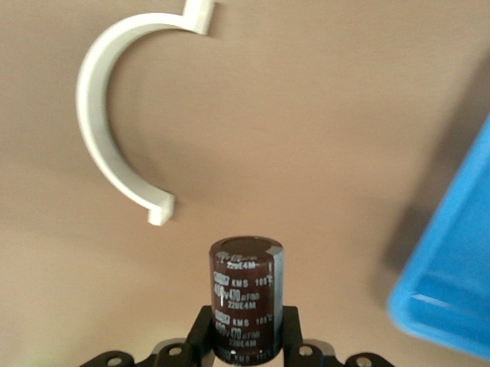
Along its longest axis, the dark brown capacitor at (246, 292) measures 5.1 centimetres.
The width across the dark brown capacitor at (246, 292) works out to 2.8 centimetres.
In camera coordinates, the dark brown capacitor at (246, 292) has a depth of 12.2 centimetres.
